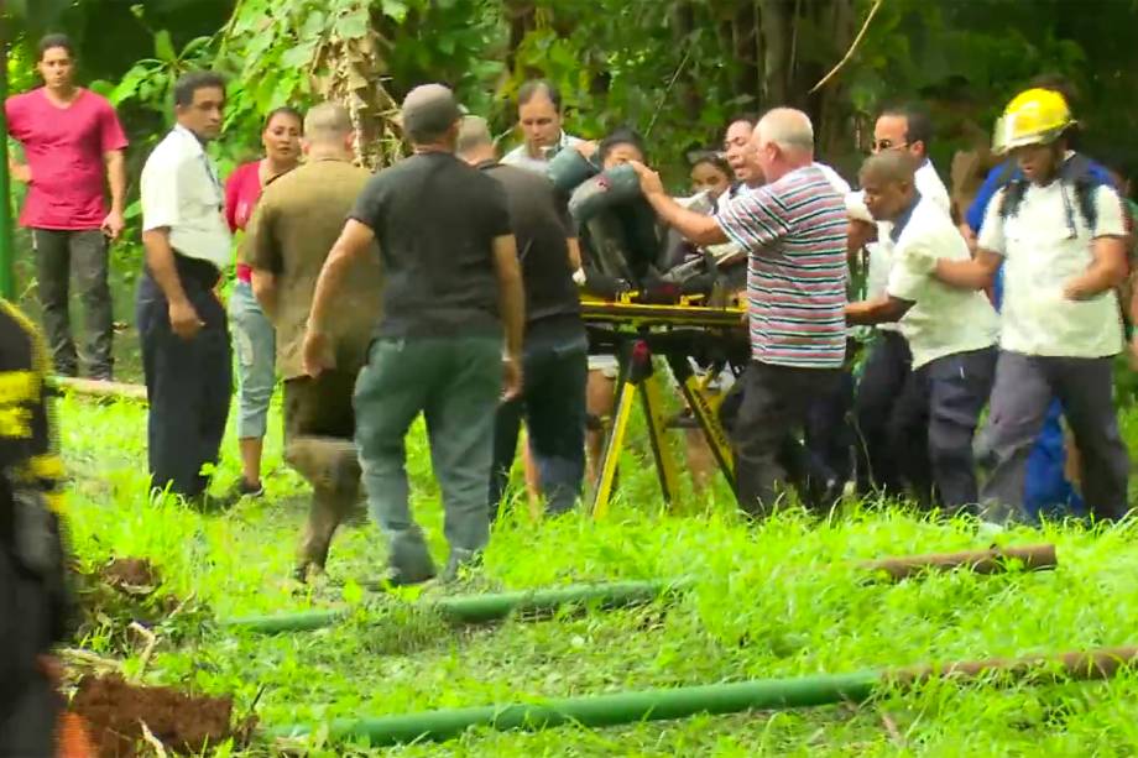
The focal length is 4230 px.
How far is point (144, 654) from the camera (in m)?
11.88
